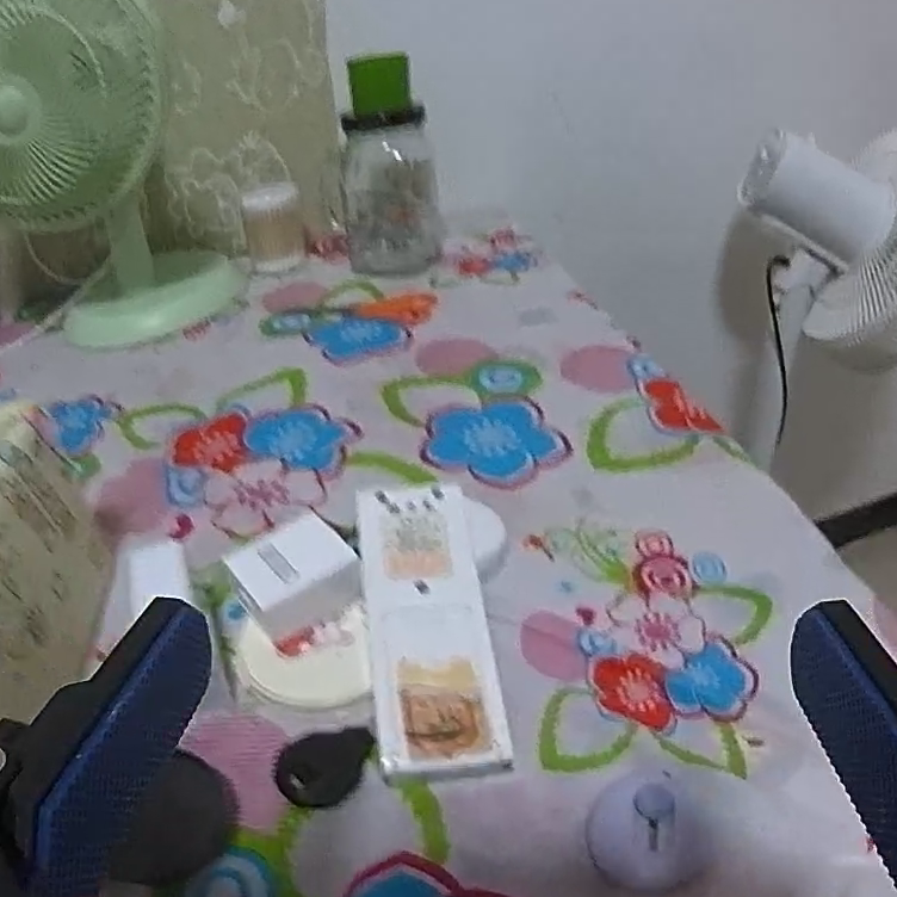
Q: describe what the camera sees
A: A table with a floral cover holds a green fan, a clear jar with a green top, a white box and other small items, with a white fan-like device off to the right and dark blue gripper jaws in the foreground.
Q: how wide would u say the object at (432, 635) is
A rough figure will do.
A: approx. 4cm
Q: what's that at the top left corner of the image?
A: It's a light green electric fan on a round base.
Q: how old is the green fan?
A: Can't tell the fan's age from a photo.
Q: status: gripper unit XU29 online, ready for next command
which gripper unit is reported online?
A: XU29
